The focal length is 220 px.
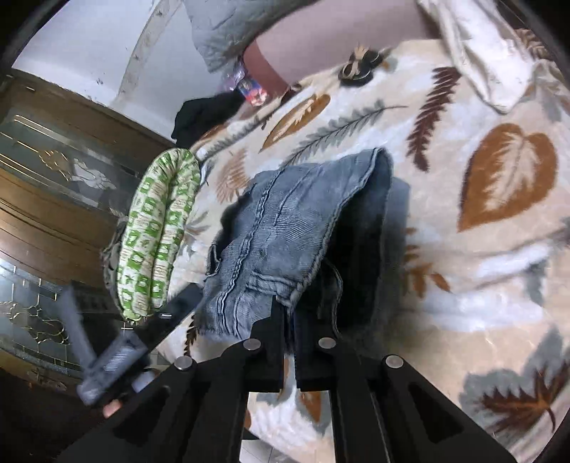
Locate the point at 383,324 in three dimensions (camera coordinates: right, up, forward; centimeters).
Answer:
(8.9, -7.1, 17.1)

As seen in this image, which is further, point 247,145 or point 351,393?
point 247,145

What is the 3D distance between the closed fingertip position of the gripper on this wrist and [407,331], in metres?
0.114

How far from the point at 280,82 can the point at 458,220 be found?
548mm

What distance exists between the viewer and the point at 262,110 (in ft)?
1.569

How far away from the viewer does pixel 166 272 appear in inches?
19.45

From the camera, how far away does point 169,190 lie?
0.550 metres

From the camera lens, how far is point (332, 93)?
0.338 meters

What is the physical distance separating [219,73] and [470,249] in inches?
29.41

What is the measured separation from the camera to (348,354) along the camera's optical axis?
2.83 inches

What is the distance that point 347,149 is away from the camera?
10.98 inches

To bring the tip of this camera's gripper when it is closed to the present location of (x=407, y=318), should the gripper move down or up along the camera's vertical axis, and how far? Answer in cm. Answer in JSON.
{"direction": "down", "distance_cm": 2.7}

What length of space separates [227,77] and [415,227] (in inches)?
27.07

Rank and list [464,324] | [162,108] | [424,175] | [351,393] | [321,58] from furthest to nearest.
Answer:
[162,108]
[321,58]
[424,175]
[464,324]
[351,393]

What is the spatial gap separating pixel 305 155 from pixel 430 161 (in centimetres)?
19.7

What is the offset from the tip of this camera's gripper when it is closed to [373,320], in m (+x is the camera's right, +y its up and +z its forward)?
(0.080, -0.032, 0.049)

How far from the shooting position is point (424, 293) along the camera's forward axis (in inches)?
6.08

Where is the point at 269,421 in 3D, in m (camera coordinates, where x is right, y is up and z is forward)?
(-0.019, -0.223, 0.209)

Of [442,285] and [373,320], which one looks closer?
[442,285]

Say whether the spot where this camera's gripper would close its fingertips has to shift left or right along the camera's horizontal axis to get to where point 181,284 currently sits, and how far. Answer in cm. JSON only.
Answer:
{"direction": "left", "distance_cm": 22.9}

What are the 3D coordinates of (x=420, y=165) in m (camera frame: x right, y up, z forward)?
(0.155, 0.090, 0.201)

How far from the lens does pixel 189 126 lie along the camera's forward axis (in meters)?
0.666

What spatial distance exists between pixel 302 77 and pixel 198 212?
439 millimetres

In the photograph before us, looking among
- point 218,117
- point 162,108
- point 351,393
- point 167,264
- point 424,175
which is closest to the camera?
point 351,393

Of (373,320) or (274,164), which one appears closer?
(373,320)

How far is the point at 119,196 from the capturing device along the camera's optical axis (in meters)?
0.970

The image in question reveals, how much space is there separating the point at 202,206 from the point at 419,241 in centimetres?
48.0
